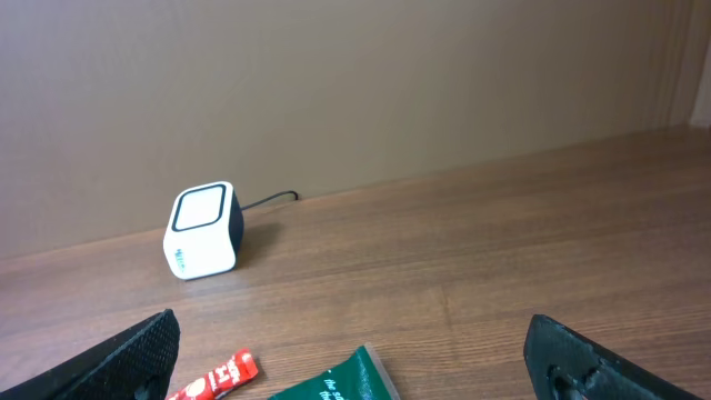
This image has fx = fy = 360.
1. how should u move the fingers to reach the small red-and-white packet (side, height, depth)
Answer in centimeters. Just the number. Count right and up and forward as positive.
-10.2, -19.6, 14.8
2. Forward distance along the tool axis, fingertips to the white barcode scanner in centimeters? Just the number.
34.2
3. Relative to my fingertips, how far to the side is the white barcode scanner in centimeters? Just the number. Positive means right.
-19.4
